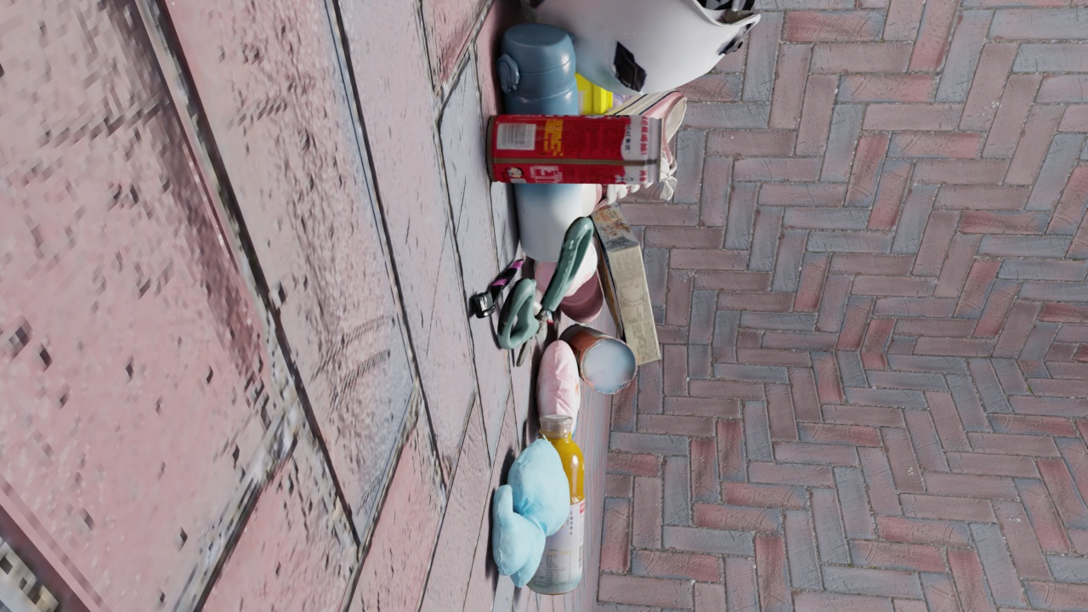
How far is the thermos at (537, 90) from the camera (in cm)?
68.8
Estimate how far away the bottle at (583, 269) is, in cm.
88.0
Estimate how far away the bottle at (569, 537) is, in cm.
85.5
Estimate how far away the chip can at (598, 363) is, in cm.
103.6
